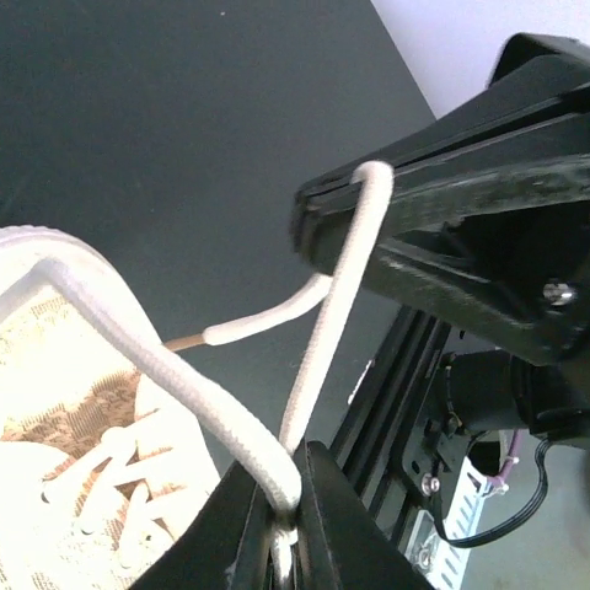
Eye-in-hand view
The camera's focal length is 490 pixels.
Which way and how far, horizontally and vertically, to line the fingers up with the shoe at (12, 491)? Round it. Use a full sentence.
Before approaching the shoe at (12, 491), the arm must first move 8 cm left and 4 cm down.
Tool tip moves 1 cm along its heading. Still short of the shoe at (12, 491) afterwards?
Yes.
